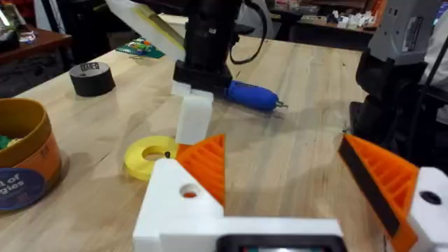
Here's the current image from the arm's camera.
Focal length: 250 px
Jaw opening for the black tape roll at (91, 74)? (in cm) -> 8.2
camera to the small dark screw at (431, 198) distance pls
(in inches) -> 5.7
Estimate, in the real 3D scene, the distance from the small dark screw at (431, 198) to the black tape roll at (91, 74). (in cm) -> 60.5
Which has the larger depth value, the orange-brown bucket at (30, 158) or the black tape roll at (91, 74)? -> black tape roll
